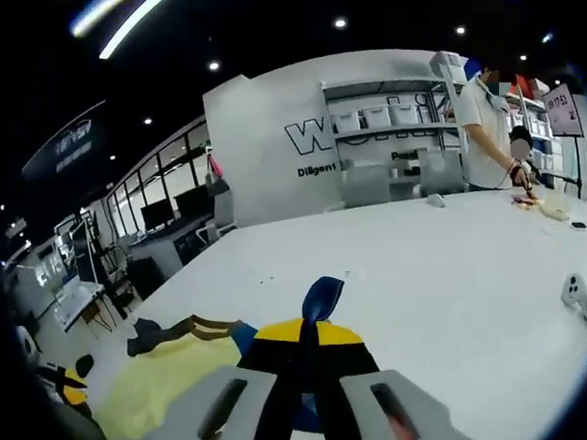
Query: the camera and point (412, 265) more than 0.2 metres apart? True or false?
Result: true
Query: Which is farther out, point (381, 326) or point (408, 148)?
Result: point (408, 148)
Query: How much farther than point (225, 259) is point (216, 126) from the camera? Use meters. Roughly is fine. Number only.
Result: 1.81
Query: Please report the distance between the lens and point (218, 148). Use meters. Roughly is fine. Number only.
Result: 2.64
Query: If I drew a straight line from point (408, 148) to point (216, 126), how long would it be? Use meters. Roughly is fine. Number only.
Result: 2.71
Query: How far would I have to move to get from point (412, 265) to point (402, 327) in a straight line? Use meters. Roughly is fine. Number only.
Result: 0.19
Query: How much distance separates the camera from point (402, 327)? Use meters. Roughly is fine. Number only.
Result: 0.25
